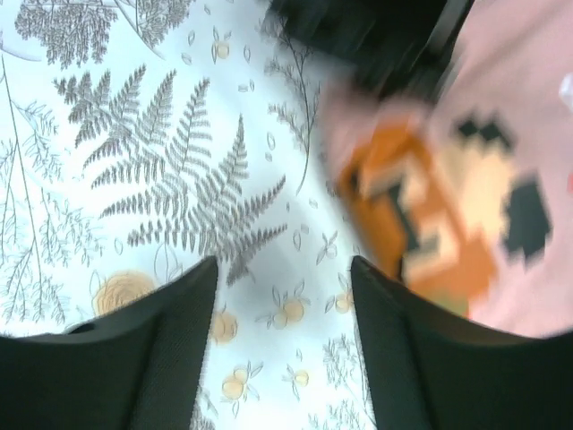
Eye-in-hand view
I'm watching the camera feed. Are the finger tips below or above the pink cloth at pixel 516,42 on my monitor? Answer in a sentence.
The finger tips appear below the pink cloth at pixel 516,42 in the image.
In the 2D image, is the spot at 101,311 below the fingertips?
Yes.
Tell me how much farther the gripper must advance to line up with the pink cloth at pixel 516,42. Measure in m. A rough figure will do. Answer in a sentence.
Moving straight along its axis, the tool tip reaches the level of the pink cloth at pixel 516,42 after 0.12 meters.
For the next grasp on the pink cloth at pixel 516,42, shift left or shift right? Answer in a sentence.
Relative to my fingers, the pink cloth at pixel 516,42 is on my right.
